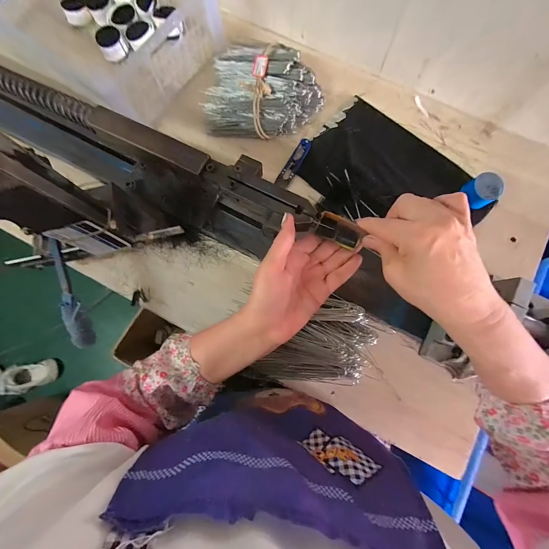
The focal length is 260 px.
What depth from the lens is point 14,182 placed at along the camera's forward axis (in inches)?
8.35

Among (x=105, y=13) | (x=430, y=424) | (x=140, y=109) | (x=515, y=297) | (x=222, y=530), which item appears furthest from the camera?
(x=105, y=13)

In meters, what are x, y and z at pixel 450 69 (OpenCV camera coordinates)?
(0.306, -0.355, 0.444)

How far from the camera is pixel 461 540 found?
209 millimetres

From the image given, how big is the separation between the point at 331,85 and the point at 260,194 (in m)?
0.407

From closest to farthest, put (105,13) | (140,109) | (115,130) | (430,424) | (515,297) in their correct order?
(515,297) → (115,130) → (430,424) → (140,109) → (105,13)

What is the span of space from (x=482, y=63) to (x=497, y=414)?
52.3cm

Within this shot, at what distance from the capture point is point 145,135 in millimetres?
326

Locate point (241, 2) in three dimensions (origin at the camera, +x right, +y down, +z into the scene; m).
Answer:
(-0.063, -0.518, 0.488)

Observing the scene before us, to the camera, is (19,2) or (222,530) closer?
(222,530)

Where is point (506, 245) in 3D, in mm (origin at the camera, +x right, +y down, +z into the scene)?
(409, -50, 450)

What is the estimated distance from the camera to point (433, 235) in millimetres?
196

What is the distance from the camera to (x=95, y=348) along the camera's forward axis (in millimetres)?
1150

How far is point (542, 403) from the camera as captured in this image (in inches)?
7.66

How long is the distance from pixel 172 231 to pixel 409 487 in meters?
0.399

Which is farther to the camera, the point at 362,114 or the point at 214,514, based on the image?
the point at 362,114

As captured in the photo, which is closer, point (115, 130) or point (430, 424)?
point (115, 130)

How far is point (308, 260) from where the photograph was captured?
0.288 m

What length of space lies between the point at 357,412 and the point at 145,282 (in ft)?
1.394

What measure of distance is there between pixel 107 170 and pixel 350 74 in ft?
1.613

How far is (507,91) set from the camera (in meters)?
0.424

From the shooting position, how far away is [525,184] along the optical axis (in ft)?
1.498

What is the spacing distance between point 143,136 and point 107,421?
32.5cm
